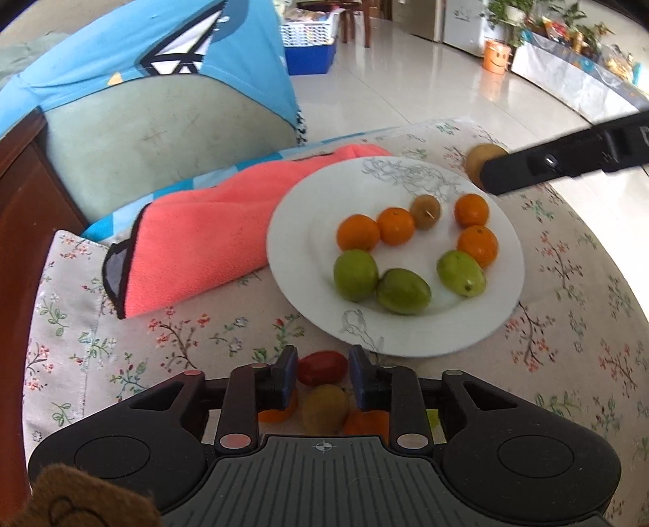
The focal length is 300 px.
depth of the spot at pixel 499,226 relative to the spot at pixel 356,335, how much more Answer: around 5.0cm
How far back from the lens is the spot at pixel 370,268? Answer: around 19.0cm
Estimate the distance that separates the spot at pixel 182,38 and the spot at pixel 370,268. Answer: around 29.4cm
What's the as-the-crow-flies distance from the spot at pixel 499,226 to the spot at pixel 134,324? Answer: around 32.1cm
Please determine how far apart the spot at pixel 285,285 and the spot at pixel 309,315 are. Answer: around 2.9cm
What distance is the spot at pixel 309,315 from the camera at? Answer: around 18.8cm
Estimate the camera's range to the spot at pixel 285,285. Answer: around 20.2cm
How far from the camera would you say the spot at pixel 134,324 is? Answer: around 21.4cm
